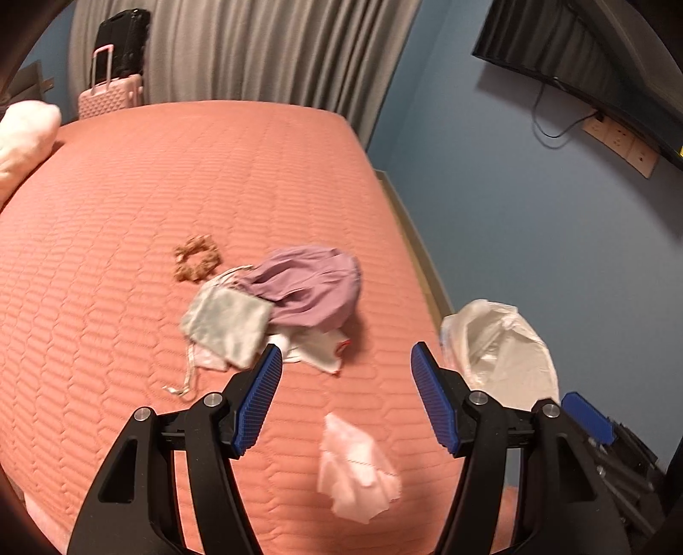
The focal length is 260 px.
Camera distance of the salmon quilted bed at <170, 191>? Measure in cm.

Its depth is about 41.2 cm.

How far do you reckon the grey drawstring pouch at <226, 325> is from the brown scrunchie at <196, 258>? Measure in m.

Somewhere around 0.134 m.

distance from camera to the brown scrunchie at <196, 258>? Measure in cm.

Approximately 32.9 cm.

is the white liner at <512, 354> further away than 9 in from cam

Yes

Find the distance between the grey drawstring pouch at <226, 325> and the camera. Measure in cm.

The camera is 26.0 cm from the grey drawstring pouch at <226, 325>.

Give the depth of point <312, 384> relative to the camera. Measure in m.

It's roughly 0.268 m from the lens.

